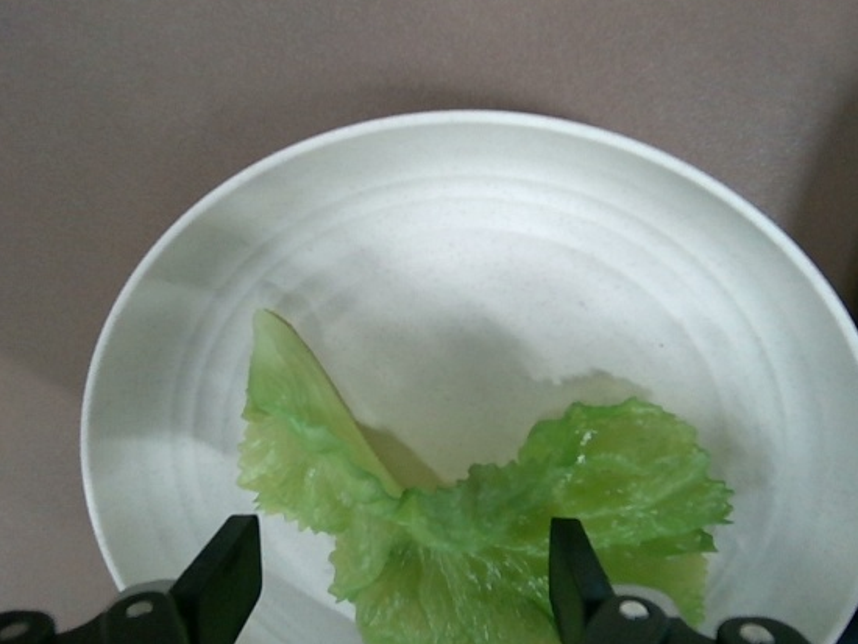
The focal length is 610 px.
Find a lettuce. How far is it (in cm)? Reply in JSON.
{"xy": [515, 560], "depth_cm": 17.3}
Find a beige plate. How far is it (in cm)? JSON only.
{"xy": [453, 264], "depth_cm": 16.8}
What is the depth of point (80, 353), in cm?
19.7
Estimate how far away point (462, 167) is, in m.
0.147
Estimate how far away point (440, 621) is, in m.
0.182
